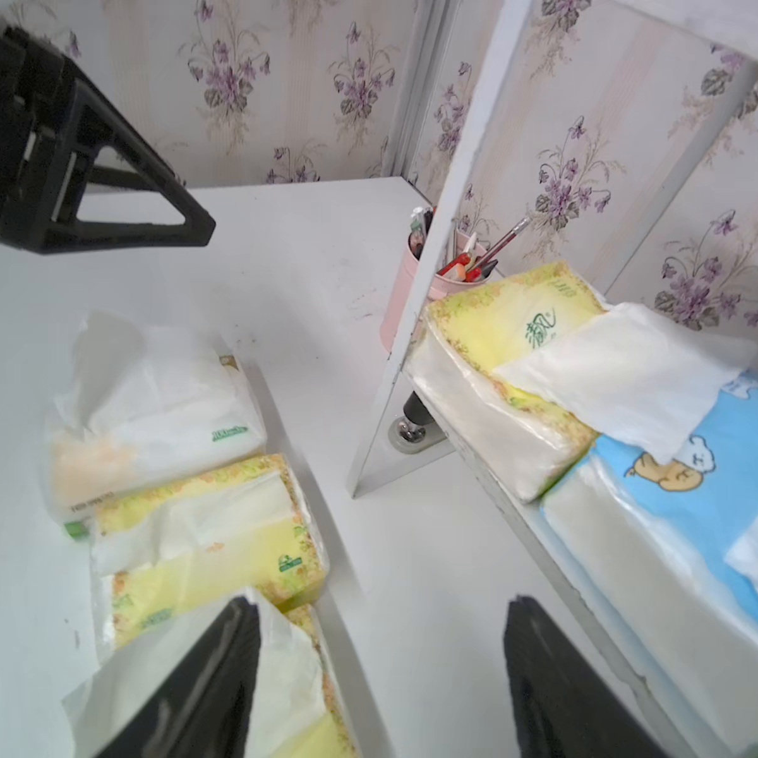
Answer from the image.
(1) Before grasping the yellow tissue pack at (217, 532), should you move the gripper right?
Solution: No
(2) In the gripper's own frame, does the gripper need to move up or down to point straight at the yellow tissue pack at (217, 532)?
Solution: Down
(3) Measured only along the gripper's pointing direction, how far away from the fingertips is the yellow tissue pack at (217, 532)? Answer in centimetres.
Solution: 13.8 centimetres
